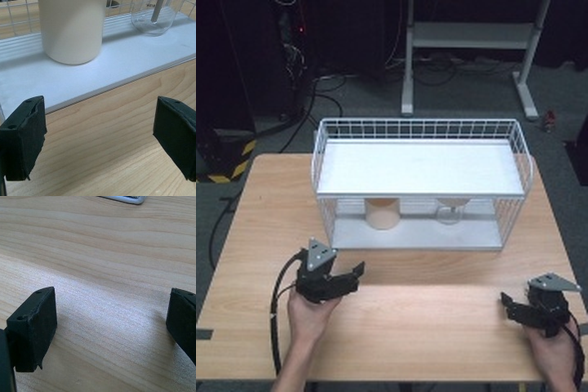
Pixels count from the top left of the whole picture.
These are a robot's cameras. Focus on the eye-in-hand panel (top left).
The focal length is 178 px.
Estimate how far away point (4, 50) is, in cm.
25.5
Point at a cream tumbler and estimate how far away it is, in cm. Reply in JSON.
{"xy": [71, 30], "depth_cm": 20.3}
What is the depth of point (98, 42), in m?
0.234
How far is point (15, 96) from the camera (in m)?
0.204
